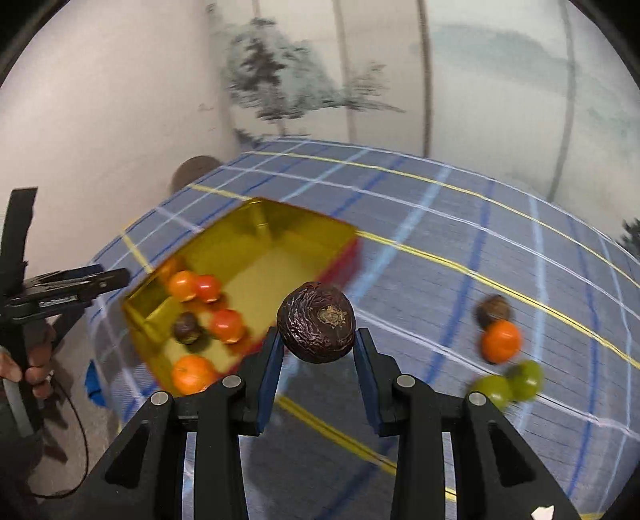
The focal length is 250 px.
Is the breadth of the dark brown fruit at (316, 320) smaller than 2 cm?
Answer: no
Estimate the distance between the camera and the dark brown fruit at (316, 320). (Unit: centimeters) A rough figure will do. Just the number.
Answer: 11
